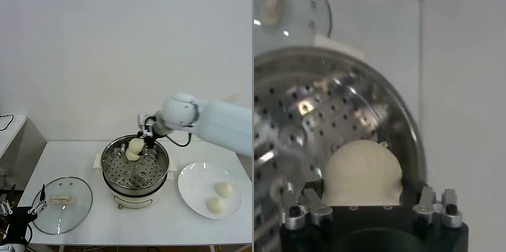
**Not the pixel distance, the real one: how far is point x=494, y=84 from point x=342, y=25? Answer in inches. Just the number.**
14.8

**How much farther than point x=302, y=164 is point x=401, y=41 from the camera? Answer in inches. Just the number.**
14.0

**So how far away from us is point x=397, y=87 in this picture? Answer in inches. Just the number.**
25.1

